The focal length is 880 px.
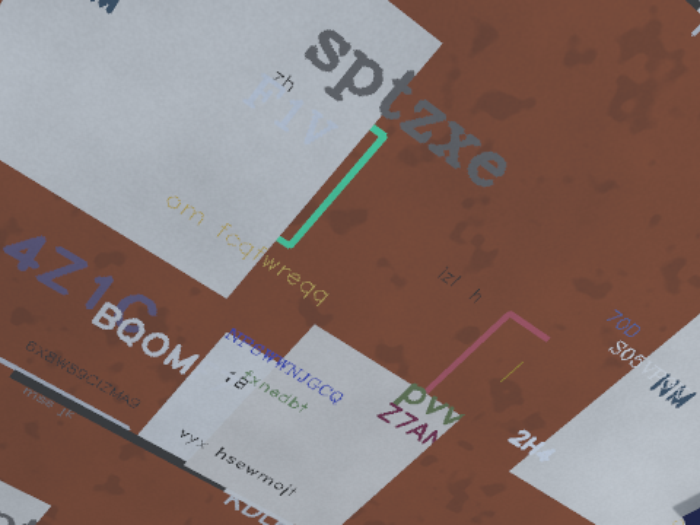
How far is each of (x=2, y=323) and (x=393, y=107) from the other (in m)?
0.110

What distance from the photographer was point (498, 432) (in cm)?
23.4

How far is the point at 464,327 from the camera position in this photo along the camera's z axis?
0.216 m

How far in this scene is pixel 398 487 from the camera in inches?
9.63

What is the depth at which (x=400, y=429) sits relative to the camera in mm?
233

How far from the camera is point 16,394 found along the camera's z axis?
0.226 metres

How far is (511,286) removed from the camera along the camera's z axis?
0.210 m

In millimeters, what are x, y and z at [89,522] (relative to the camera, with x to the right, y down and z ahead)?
(-75, 75, 251)

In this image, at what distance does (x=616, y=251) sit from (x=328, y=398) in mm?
80

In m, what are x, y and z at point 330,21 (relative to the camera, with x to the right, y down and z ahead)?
(-0.004, -0.048, 0.176)

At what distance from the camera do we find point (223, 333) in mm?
216

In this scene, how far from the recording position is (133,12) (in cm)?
17.5

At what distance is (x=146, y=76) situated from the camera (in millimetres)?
182

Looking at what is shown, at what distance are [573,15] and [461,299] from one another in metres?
0.070

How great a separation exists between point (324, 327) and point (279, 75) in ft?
0.213

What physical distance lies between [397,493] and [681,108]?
4.96 inches

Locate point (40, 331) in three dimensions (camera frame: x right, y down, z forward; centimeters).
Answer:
(-7.7, 1.7, 21.5)
